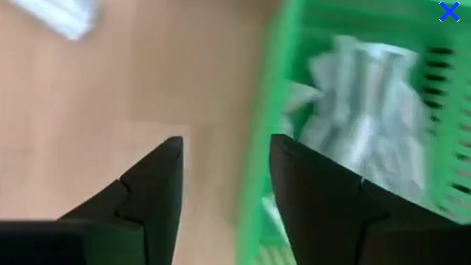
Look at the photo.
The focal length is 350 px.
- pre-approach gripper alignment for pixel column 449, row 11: right: 9.3cm / up: 3.5cm
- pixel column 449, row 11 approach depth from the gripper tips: 4.6cm
